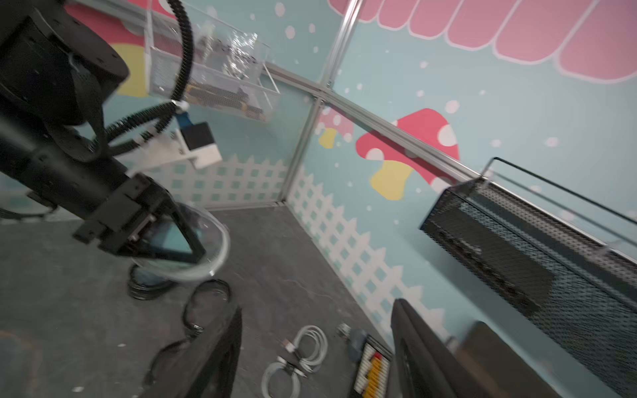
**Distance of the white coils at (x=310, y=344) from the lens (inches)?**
19.1

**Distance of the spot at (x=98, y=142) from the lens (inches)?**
7.8

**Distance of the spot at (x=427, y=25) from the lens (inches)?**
21.4

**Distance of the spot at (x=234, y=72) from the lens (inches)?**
21.2

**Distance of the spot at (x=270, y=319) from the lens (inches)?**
19.5

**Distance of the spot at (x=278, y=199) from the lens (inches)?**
37.7

